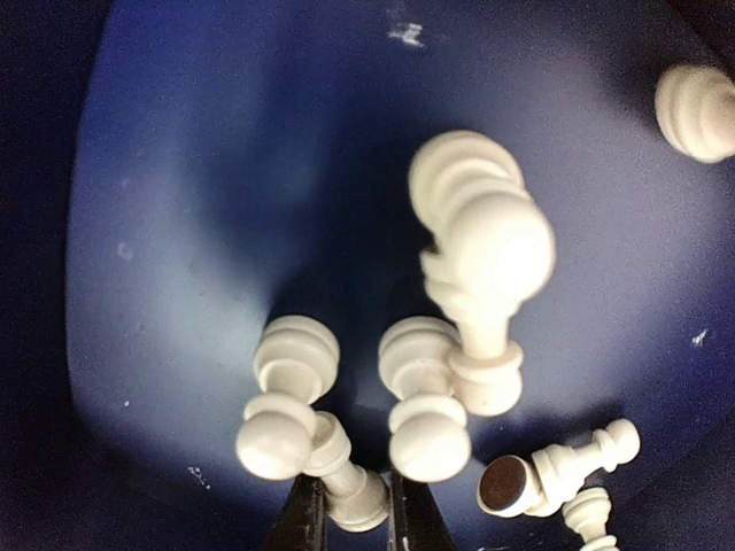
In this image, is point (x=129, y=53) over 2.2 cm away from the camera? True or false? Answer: true
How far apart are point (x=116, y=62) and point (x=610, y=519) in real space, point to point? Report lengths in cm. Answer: roughly 18.4 cm
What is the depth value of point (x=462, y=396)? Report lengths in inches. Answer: About 2.2 in.
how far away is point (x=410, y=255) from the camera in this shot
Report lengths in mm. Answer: Around 64 mm.
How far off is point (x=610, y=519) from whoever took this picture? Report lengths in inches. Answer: Around 4.0 in.
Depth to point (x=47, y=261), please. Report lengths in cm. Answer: Roughly 6.0 cm.
